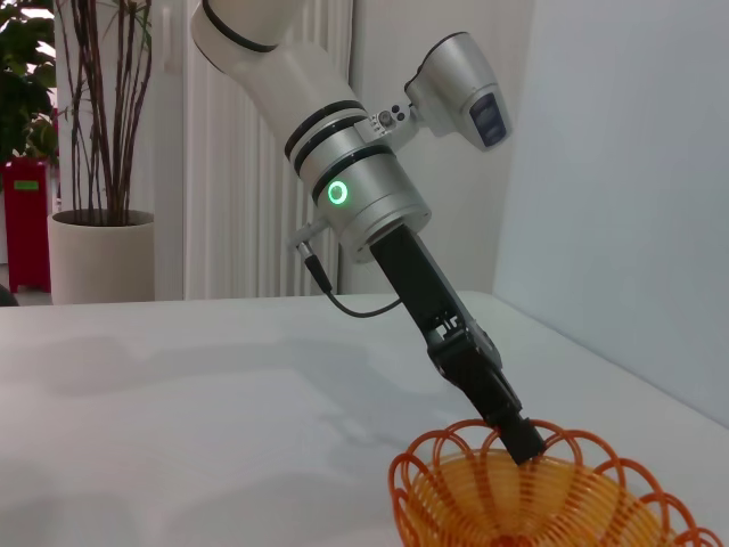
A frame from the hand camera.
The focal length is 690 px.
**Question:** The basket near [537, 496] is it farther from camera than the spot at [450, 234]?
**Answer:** Nope

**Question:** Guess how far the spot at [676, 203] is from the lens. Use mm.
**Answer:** 608 millimeters.

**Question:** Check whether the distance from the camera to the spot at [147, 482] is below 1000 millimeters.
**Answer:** Yep

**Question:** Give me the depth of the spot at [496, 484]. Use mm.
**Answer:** Around 373 millimeters.

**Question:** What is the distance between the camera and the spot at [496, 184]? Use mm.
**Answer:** Approximately 1152 millimeters.

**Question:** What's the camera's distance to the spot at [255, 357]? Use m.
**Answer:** It's about 0.625 meters away.

